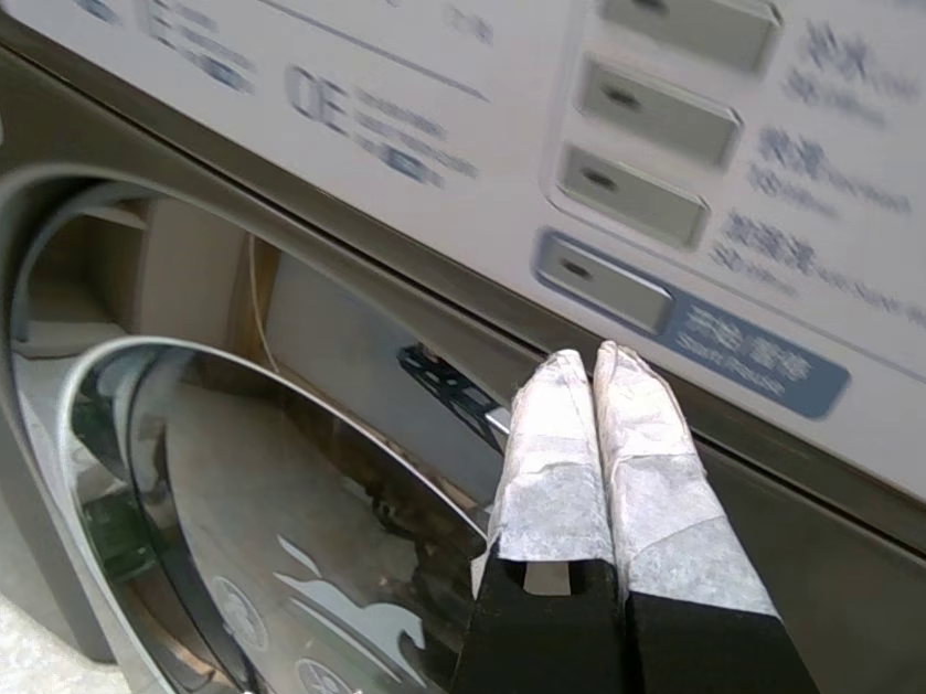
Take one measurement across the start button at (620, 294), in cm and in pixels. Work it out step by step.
Actual size ≈ 3.0 cm
Edges: (540, 254), (667, 318)
Apparent size = sqrt((667 - 540)^2 + (318 - 254)^2) = 142 px
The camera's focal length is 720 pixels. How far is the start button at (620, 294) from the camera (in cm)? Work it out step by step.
Distance from the camera = focal length * actual size / apparent size = 720 * 3.0 / 142 = 15.2 cm
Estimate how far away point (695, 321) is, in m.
0.14
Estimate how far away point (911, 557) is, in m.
0.15
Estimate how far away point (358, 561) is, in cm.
33.6
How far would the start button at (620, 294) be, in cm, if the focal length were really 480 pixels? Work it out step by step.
Distance from the camera = focal length * actual size / apparent size = 480 * 3.0 / 142 = 10.1 cm
